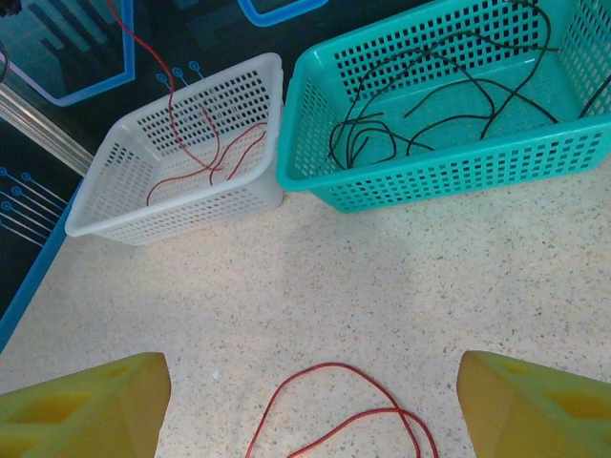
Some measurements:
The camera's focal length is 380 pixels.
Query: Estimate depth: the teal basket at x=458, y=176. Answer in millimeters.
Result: 380 millimeters
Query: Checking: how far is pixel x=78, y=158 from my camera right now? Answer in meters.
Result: 0.840 meters
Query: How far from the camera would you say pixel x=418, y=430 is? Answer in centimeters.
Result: 31.8 centimeters
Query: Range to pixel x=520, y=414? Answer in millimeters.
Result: 68 millimeters
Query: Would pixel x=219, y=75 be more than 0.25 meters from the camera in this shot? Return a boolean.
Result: true
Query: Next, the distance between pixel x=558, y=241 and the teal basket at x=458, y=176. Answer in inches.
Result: 4.3 inches
